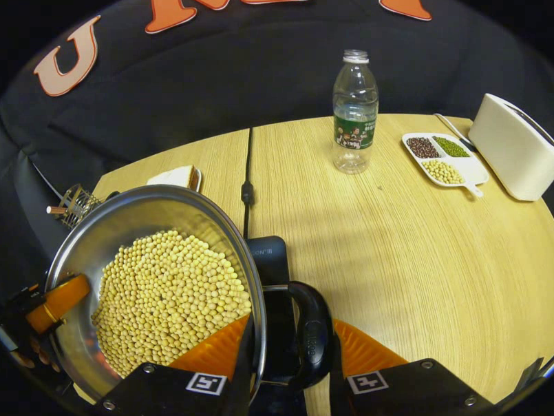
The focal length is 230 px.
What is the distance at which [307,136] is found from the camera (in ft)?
1.458

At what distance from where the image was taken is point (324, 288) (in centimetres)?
24.2

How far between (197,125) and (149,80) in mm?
199

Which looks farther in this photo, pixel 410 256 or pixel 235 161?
pixel 235 161

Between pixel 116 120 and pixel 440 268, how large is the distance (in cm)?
78.5

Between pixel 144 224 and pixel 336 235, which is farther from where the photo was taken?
pixel 336 235

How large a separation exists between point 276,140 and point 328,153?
125mm

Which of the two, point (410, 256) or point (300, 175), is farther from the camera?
point (300, 175)

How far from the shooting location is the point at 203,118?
50.8 centimetres

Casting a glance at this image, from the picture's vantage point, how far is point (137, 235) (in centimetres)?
22.5

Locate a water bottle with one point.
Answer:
(354,113)

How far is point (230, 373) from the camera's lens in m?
0.069

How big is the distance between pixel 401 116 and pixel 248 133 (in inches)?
15.23

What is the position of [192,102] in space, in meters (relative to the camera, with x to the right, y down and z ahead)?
(-0.208, -0.296, 0.458)

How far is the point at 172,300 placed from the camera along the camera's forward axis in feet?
0.588

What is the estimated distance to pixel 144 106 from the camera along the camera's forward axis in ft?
1.416

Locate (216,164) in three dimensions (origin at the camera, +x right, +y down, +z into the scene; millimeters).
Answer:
(-126, -103, 440)

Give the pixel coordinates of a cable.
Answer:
(247, 185)

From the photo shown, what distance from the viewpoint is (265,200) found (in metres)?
0.351

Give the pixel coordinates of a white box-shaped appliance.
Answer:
[517, 147]

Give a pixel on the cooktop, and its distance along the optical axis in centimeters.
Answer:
(269, 254), 23.7 centimeters

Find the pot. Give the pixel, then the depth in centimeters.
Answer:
(138,220), 21.2 centimeters

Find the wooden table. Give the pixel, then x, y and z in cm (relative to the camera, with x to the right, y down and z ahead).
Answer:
(427, 268), at (19.2, 8.3, 22.3)
